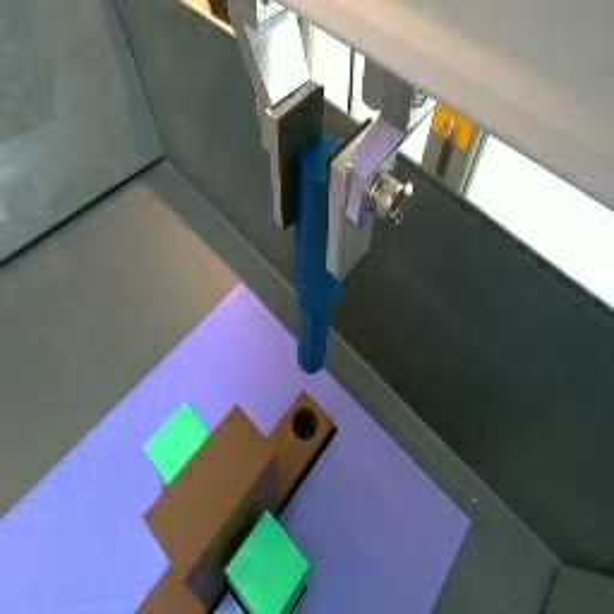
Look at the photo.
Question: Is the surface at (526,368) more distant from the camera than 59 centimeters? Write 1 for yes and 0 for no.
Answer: 0

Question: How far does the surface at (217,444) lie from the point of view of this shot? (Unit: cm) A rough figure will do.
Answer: 19 centimeters

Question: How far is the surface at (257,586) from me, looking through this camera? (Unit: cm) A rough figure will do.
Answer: 18 centimeters

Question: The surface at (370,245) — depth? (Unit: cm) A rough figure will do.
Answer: 33 centimeters

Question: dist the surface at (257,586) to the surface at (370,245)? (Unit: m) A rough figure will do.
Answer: 0.22 meters

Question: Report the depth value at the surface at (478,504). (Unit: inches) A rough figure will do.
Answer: 12 inches

